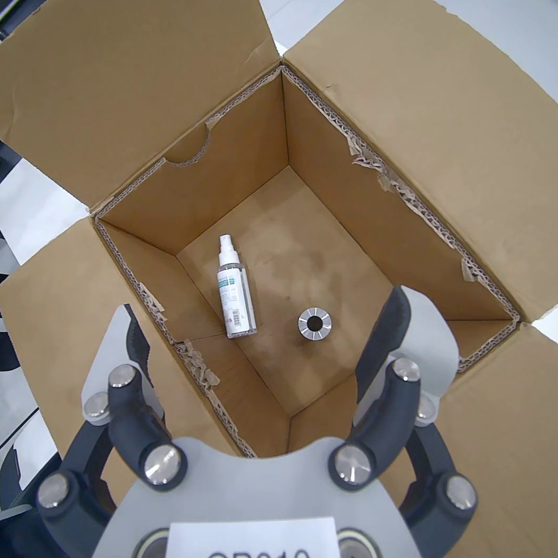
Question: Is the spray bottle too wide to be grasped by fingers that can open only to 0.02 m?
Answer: Yes.

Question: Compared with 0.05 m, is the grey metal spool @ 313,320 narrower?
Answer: Yes.

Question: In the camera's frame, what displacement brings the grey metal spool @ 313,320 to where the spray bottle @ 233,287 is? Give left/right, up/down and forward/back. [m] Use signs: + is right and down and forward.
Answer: -0.097, -0.038, 0.024

